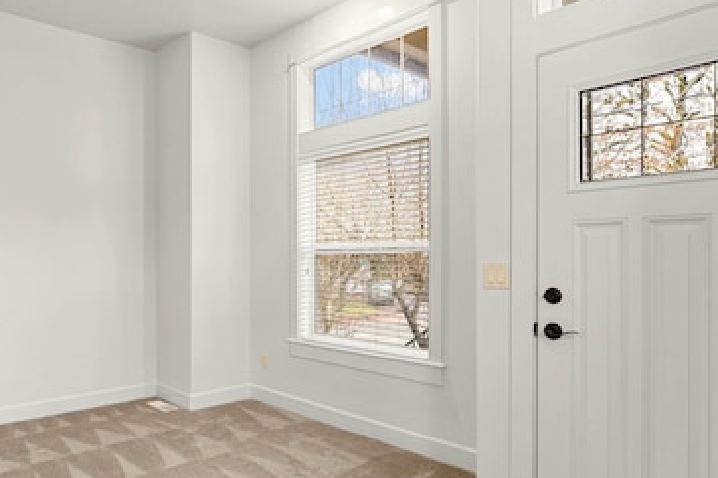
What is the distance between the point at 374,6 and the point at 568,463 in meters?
3.04

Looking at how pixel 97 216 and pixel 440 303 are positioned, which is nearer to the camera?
pixel 440 303

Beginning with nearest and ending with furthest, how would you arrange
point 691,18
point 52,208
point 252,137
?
point 691,18 → point 52,208 → point 252,137

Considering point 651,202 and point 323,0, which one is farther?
point 323,0

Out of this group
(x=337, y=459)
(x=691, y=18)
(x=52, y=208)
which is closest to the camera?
(x=691, y=18)

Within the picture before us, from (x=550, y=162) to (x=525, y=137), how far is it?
0.16 metres

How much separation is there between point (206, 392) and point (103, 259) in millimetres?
1388

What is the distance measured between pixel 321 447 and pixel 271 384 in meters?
1.11

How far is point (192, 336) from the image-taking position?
173 inches

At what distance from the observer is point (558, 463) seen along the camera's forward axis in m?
2.41

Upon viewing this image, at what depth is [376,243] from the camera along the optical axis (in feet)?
13.4

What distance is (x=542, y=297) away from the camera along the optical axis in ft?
8.17

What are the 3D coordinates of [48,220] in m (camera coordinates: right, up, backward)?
(-2.41, 0.15, -4.07)

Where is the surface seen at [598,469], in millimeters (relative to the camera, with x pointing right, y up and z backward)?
(886, -884, -2319)

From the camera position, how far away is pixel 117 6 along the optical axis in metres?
3.96

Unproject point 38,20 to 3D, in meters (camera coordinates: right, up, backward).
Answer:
(-2.45, 1.67, -4.06)

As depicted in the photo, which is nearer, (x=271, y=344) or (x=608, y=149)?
(x=608, y=149)

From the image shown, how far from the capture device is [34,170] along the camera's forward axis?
4.00 meters

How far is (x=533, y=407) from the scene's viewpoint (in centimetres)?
248

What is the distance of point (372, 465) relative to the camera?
338cm

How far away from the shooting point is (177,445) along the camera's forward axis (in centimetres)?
350

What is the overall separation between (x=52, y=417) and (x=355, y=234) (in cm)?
269

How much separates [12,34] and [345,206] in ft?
9.16
